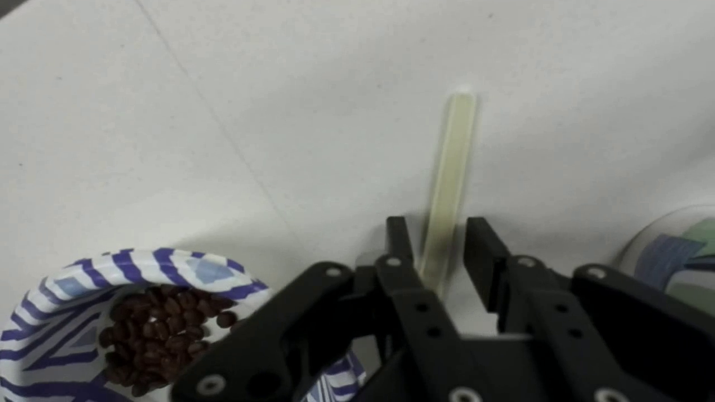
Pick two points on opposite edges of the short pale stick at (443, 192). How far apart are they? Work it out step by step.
True span ≈ 1.4 cm
Endpoints: (431, 190), (463, 196)
Span in pixels = √((463 - 431)² + (196 - 190)²) = 33 px
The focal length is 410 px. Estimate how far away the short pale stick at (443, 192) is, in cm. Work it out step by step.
Depth = focal length · true span / span in pixels = 410 · 1.4 / 33 = 17.4 cm
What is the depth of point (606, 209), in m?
0.171
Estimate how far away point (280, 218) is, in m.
0.175
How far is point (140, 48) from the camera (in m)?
0.147
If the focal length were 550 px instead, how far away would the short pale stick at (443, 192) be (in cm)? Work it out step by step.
Depth = focal length · true span / span in pixels = 550 · 1.4 / 33 = 23.3 cm
